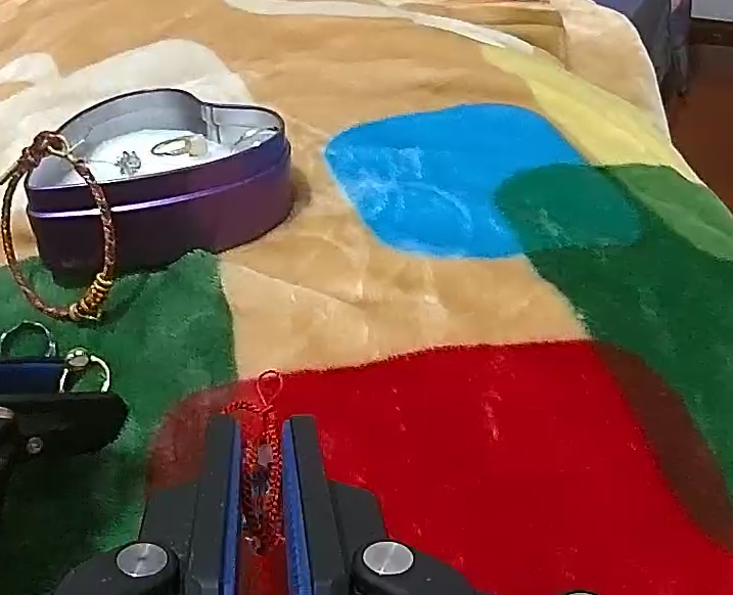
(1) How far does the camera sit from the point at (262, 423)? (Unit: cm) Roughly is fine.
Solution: Approximately 17 cm.
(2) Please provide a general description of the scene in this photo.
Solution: A soft blanket with large patches of colour covers the surface, and an open metallic tin holding small pieces of jewellery rests on it. Black gripper jaws with blue inner pads extend from the bottom edge, with a red cord item between them. At the left, a brown cord loop hangs near the tin, and two rings are visible beside another dark gripper part.
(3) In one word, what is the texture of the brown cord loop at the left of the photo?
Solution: Braided
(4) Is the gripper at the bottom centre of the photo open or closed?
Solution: The gripper is partly open, with a narrow gap between its jaws.
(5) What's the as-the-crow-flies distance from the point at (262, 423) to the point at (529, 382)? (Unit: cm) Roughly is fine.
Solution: 7 cm or so.
